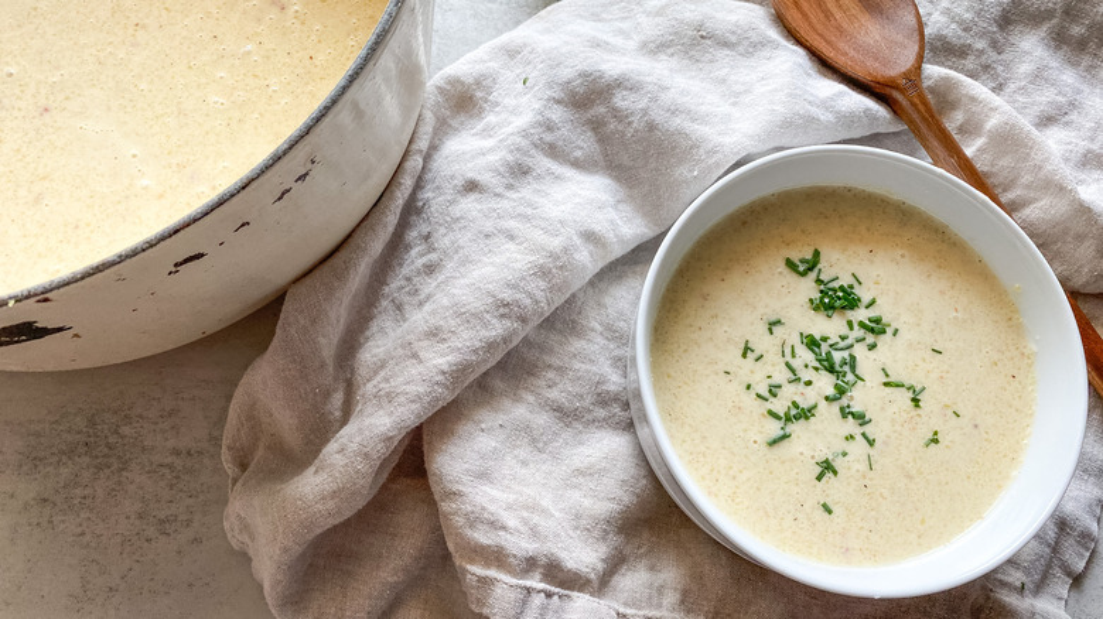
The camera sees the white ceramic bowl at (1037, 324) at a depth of 53.4 cm.
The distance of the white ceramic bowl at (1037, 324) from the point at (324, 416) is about 24.3 cm.
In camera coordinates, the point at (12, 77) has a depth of 54.0 cm.
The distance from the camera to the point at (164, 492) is 55.2 cm.
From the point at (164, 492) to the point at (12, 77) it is 15.1 cm.
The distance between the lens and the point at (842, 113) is 56.0 cm.
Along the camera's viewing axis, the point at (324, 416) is 54.4 cm out.
